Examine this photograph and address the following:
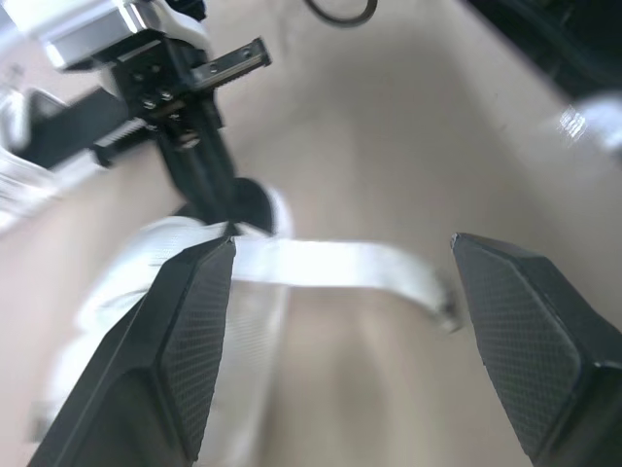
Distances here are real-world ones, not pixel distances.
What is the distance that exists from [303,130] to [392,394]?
6.54 inches

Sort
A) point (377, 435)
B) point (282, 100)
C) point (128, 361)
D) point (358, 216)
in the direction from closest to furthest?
point (128, 361), point (377, 435), point (358, 216), point (282, 100)

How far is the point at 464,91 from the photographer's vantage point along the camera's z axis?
0.22 m

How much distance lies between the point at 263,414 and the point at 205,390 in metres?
0.10

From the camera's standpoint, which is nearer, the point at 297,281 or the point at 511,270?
the point at 511,270

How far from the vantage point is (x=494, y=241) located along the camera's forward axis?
0.09 metres

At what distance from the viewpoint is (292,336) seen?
0.18 meters

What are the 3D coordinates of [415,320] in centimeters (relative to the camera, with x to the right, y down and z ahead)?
(4.4, 3.7, 16.1)

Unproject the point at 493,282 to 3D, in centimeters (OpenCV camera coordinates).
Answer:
(3.8, 1.1, 8.0)

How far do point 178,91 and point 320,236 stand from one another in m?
0.10

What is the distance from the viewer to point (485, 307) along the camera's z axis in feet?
0.28

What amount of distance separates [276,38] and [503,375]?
1.027ft

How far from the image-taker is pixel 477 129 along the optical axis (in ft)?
0.66

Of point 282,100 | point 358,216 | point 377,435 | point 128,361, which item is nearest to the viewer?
point 128,361

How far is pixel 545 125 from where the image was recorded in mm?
187

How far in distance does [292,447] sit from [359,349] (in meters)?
0.05

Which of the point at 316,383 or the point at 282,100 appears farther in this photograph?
the point at 282,100

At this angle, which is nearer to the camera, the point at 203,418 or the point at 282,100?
the point at 203,418

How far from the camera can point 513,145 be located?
18.7 centimetres

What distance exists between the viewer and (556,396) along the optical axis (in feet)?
0.20

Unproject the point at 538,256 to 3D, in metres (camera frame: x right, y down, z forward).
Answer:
(0.043, 0.005, 0.073)

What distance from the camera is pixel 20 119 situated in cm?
31.7

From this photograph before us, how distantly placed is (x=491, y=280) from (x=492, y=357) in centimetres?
1.7
